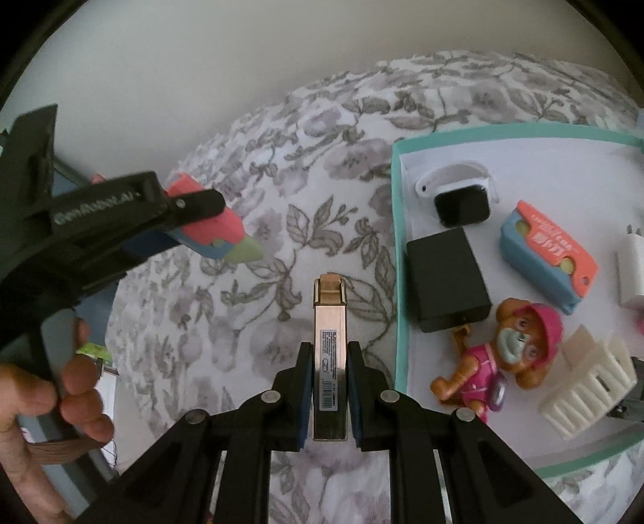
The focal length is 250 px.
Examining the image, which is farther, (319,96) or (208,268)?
(319,96)

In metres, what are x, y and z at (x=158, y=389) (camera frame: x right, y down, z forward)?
(-0.246, 0.155, 0.278)

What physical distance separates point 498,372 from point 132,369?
21.44 inches

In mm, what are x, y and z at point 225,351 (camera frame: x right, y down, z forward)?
(-102, 68, 229)

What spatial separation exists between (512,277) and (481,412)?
83 millimetres

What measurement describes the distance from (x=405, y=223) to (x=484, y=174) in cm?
6.7

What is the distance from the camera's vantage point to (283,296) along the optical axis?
21.5cm

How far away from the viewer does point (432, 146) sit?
165 millimetres

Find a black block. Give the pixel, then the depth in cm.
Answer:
[447,278], 12.0 cm

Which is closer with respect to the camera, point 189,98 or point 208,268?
point 208,268

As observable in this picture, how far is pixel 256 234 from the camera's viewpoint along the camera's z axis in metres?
0.27

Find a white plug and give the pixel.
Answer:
[632,266]

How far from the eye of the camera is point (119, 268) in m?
0.13

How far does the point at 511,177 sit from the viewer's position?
5.46 inches

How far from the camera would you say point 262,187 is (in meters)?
0.30

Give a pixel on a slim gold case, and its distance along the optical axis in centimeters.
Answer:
(330, 347), 11.2 centimeters

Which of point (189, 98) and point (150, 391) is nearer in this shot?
point (150, 391)

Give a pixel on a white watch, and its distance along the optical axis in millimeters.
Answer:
[459, 194], 128 millimeters

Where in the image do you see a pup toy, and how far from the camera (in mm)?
(503, 355), 91 mm

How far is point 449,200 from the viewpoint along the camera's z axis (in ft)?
0.44

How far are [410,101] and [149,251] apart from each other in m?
0.30

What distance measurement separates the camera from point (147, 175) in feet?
0.24
